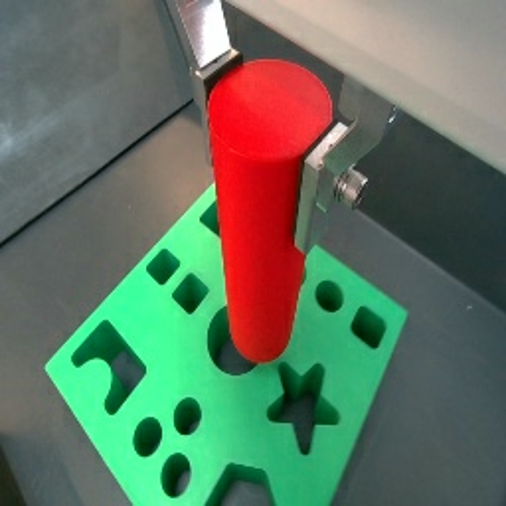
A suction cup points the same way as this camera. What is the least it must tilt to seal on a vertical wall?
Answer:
52 deg
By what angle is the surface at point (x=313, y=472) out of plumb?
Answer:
89 deg
